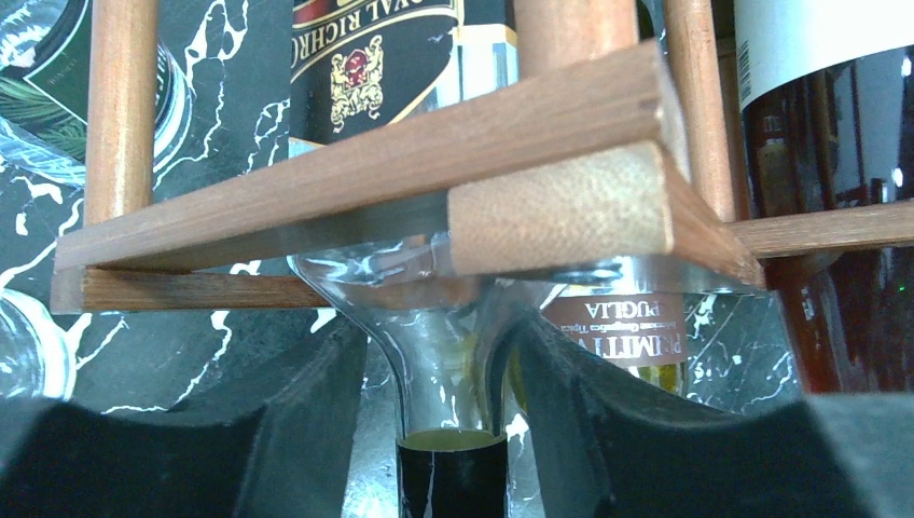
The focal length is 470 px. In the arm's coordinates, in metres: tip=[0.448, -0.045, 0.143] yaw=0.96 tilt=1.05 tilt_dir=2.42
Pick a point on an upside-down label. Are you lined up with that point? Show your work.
Upside-down label: at (635, 335)
Going straight down, the gripper lands at: (441, 318)
Error right in the image ≈ 0.072 m
Error up in the image ≈ -0.005 m
Image right, in the arm's axes = (cos(yaw), sin(yaw)) = (cos(0.96), sin(0.96)) = (0.574, 0.819)
Image up, in the arm's axes = (-sin(yaw), cos(yaw)) = (-0.819, 0.574)
Move = error right · image right + error up · image up = 0.072 · (0.574, 0.819) + (-0.005) · (-0.819, 0.574) = (0.045, 0.056) m
New position = tip + move = (0.448, -0.045) + (0.045, 0.056) = (0.493, 0.011) m
Length of the move = √(0.045² + 0.056²) = 0.072 m
Lined up (within 0.02 m)? 0.072 ≥ 0.02, so no
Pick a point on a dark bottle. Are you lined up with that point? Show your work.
Dark bottle: at (841, 149)
Going straight down, the gripper lands at: (441, 318)
Error right in the image ≈ 0.121 m
Error up in the image ≈ 0.053 m
Image right, in the arm's axes = (cos(yaw), sin(yaw)) = (cos(0.96), sin(0.96)) = (0.574, 0.819)
Image up, in the arm's axes = (-sin(yaw), cos(yaw)) = (-0.819, 0.574)
Move = error right · image right + error up · image up = 0.121 · (0.574, 0.819) + 0.053 · (-0.819, 0.574) = (0.026, 0.130) m
New position = tip + move = (0.448, -0.045) + (0.026, 0.130) = (0.474, 0.085) m
Length of the move = √(0.026² + 0.130²) = 0.133 m
Lined up (within 0.02 m)? 0.133 ≥ 0.02, so no
